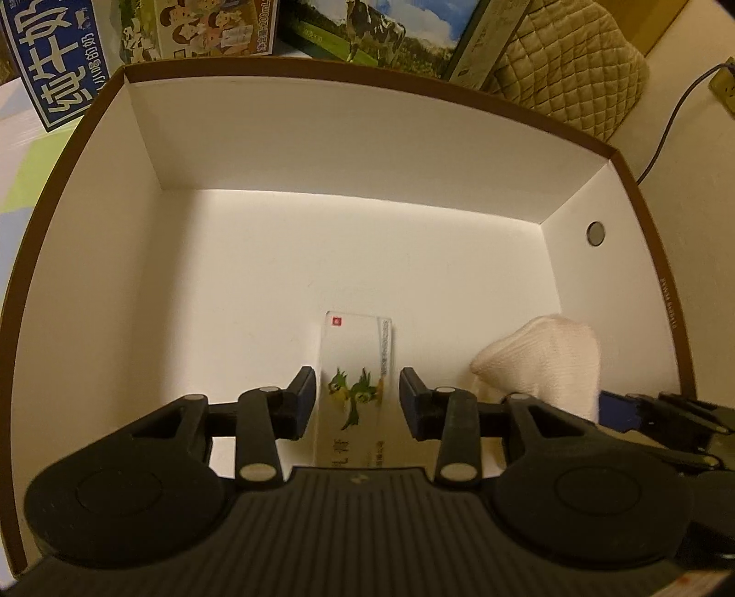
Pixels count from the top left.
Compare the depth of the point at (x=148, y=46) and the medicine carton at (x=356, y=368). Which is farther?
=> The point at (x=148, y=46).
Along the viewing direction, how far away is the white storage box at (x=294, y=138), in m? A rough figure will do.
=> The white storage box at (x=294, y=138) sits about 0.20 metres away.
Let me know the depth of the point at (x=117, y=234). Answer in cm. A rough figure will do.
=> That's 16 centimetres.
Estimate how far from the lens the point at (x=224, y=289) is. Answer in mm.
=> Somewhere near 213 millimetres.
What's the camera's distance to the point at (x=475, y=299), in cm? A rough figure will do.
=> I'd estimate 25 centimetres.
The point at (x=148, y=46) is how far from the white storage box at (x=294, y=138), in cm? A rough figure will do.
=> My estimate is 22 centimetres.
